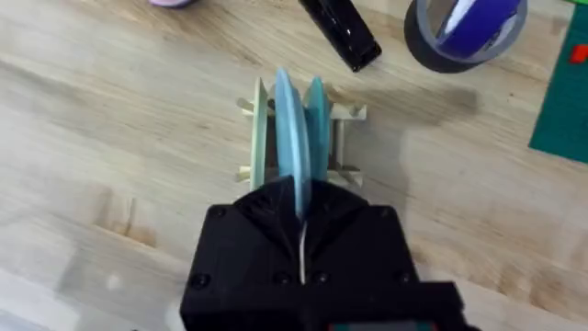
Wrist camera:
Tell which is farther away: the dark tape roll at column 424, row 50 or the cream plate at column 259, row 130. the dark tape roll
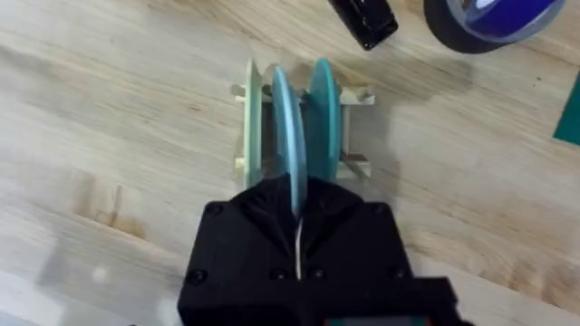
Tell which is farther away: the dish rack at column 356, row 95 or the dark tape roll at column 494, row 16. the dish rack
